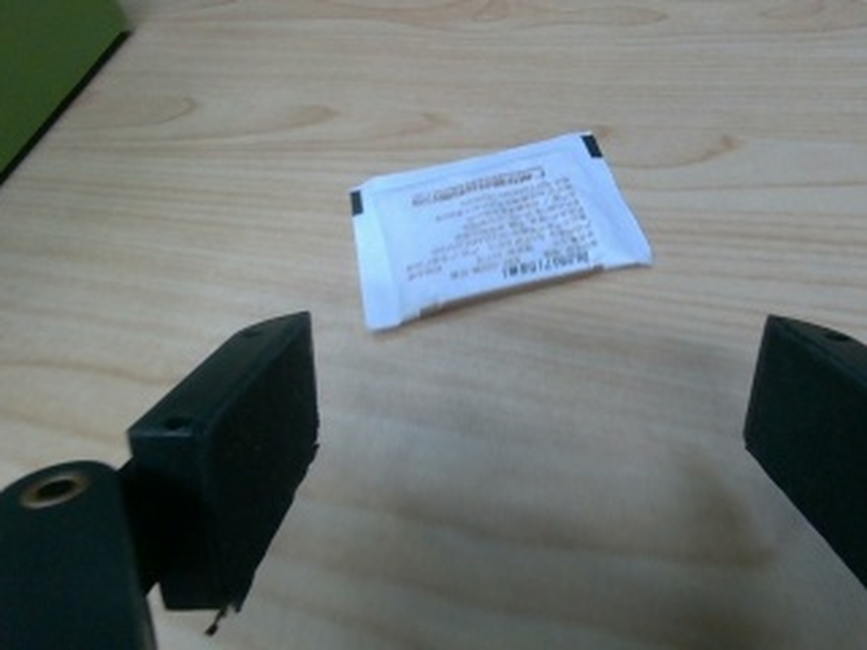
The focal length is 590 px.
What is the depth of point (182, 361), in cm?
13.9
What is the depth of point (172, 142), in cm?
18.5
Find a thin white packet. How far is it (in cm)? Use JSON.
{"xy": [480, 226], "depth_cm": 14.8}
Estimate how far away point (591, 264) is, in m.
0.137
